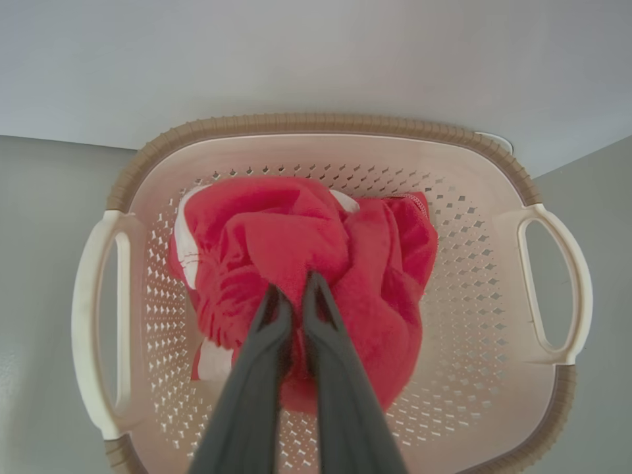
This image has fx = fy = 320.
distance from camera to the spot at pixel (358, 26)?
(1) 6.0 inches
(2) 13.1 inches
(1) 6.0 inches
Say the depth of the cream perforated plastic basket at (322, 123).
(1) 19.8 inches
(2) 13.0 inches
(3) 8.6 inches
(3) 8.6 inches
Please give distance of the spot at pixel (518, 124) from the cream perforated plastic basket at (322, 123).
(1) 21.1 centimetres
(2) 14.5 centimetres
(2) 14.5 centimetres
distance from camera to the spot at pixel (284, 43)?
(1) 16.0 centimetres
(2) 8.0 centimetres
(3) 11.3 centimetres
(1) 16.0 centimetres
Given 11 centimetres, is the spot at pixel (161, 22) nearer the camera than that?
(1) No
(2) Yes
(1) No
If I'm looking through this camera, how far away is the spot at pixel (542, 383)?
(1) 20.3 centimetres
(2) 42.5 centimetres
(1) 20.3 centimetres
